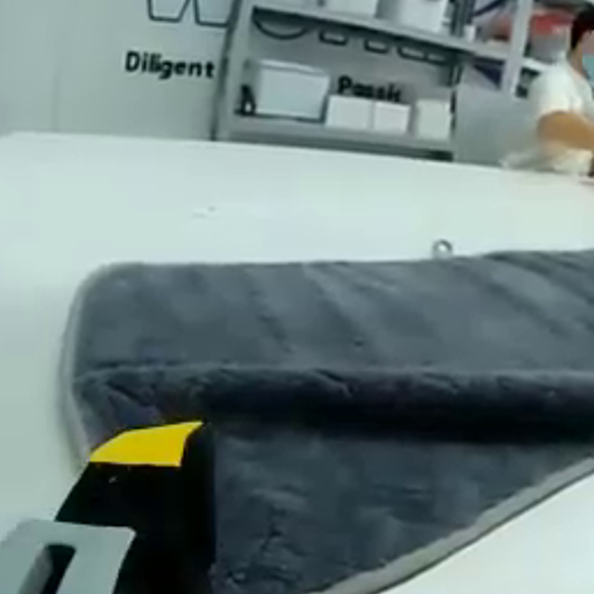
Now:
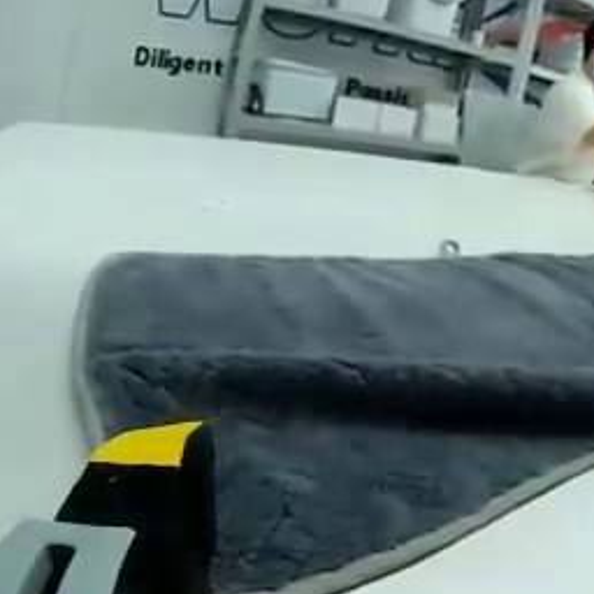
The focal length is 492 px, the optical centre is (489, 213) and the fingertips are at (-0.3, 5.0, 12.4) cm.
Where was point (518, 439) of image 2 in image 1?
[512, 447]
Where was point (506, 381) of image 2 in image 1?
[499, 389]
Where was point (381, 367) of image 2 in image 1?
[369, 378]
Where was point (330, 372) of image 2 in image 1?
[317, 385]
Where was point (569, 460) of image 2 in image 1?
[564, 468]
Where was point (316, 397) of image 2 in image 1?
[304, 410]
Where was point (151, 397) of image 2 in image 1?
[139, 415]
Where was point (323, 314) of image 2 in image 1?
[311, 322]
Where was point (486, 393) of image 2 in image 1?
[478, 402]
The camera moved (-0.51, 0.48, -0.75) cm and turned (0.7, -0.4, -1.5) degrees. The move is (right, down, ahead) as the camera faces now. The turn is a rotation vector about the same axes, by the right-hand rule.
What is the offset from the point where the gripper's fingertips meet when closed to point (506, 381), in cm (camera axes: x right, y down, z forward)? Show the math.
Match in image 1: (499, 389)
Lens distortion: small
With the camera's turn undone = (499, 389) rotated by (-0.7, 0.4, 1.5) degrees = (498, 396)
Disparity in y = 396 - 381 = 15 px
Pixels from centre = 396 - 213 = 183 px
Depth = (focal length * move down - pixels from centre * move ahead) / disparity = (492 * 0.48 - 183 * (-0.75)) / 15 = (236.16 - (-137.25)) / 15 = 373.41 / 15 = 24.9 cm
Right of the camera: about 0.9 cm
Down from the camera: about 8.9 cm
From the fingertips = (right, down, depth) - fingertips = (0.9, 8.9, 24.9) - (-0.3, 5.0, 12.4) = (1.2, 3.9, 12.5) cm
Between the fingers? no
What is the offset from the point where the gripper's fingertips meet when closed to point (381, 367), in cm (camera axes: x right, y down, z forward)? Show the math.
Match in image 1: (369, 378)
Lens distortion: too large to triangulate
Depth: about 23.8 cm
Right of the camera: about -5.5 cm
Down from the camera: about 7.9 cm
From the fingertips = (right, down, depth) - fingertips = (-5.5, 7.9, 23.8) - (-0.3, 5.0, 12.4) = (-5.2, 2.9, 11.4) cm
Between the fingers? no
